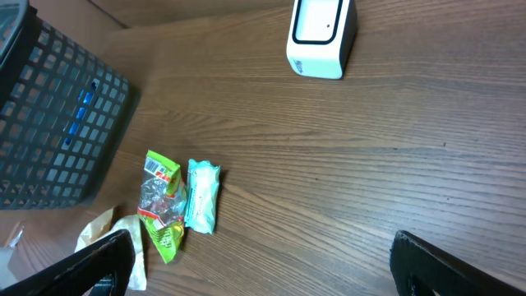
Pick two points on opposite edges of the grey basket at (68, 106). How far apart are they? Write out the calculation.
Real size ≈ 37.3 cm
Edges: (68, 38), (68, 206)
Size in the image = 206 - 38 = 168 px
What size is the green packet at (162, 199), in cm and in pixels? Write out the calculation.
Real size ≈ 16.9 cm
Edges: (158, 250), (166, 158)
Size in the image = sqrt((166 - 158)^2 + (250 - 158)^2) = 92 px
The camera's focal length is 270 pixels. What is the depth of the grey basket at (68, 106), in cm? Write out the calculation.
Distance = focal length * real size / size in the image = 270 * 37.3 / 168 = 59.9 cm
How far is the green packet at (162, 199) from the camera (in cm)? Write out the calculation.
Distance = focal length * real size / size in the image = 270 * 16.9 / 92 = 49.6 cm
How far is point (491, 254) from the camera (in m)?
0.284
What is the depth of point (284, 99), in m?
0.474
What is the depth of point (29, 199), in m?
0.543
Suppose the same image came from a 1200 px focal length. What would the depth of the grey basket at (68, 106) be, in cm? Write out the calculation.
Distance = focal length * real size / size in the image = 1200 * 37.3 / 168 = 266.4 cm
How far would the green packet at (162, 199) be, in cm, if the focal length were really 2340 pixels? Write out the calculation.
Distance = focal length * real size / size in the image = 2340 * 16.9 / 92 = 429.8 cm
